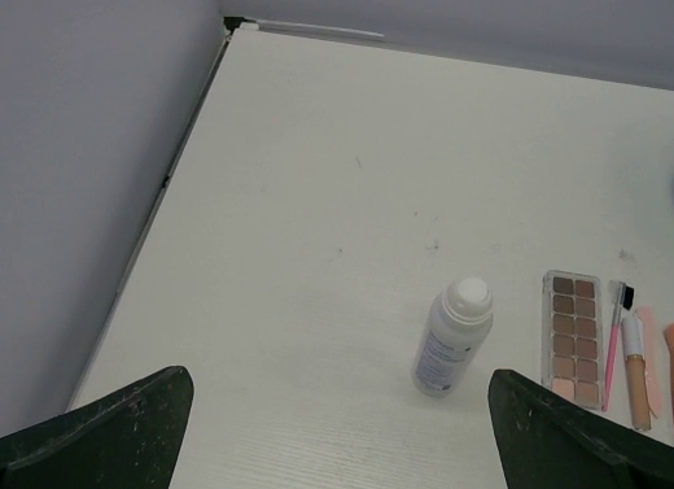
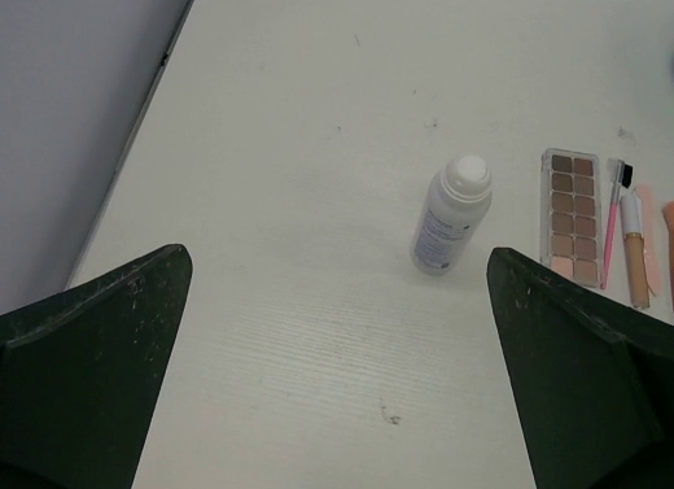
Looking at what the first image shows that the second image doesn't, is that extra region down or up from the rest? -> Up.
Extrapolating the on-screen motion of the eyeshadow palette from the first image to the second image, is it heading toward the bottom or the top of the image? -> The top.
